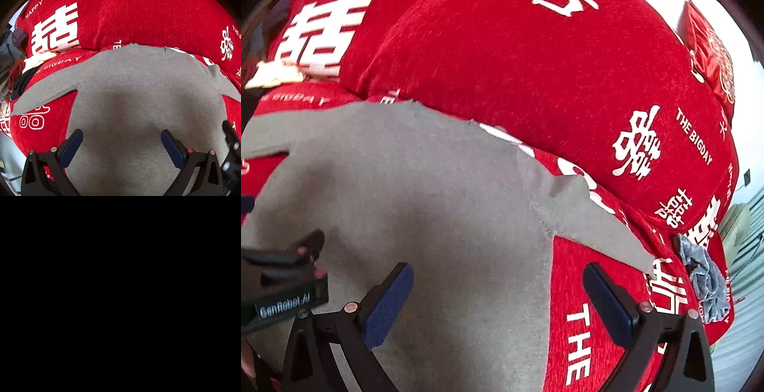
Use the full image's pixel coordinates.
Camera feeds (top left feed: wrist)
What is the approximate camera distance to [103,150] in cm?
14.5

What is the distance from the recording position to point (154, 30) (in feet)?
0.800

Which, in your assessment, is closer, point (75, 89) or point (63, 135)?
point (63, 135)

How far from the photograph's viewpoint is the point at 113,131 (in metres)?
0.158

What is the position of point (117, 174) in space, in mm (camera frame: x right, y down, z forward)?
(-6, 120, 124)

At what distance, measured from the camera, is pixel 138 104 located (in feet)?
0.572

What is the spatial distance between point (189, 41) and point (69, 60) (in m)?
0.498

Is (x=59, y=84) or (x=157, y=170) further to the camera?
(x=59, y=84)

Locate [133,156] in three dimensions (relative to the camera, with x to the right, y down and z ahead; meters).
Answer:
(0.021, 0.088, 0.135)

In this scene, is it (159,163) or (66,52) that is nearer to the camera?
(159,163)

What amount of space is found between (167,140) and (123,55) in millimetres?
270

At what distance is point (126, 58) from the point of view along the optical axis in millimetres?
258

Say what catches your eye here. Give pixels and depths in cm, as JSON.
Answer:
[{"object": "red cover", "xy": [49, 132], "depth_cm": 18.2}, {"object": "grey sweater", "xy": [135, 93], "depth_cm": 18.2}]

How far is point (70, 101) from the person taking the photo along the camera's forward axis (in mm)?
233

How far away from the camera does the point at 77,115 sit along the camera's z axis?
18.2 cm

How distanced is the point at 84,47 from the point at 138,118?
0.384 meters

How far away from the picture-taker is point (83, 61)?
0.295m

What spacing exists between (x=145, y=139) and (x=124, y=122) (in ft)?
0.159
